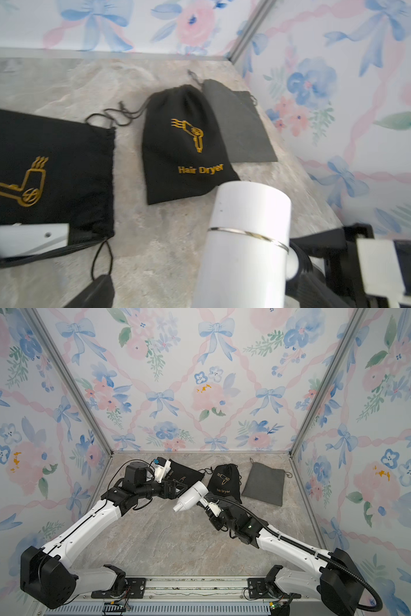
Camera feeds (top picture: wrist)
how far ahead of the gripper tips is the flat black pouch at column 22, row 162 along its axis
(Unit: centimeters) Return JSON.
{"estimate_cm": 18.8}
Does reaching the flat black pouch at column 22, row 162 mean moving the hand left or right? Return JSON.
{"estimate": "left"}
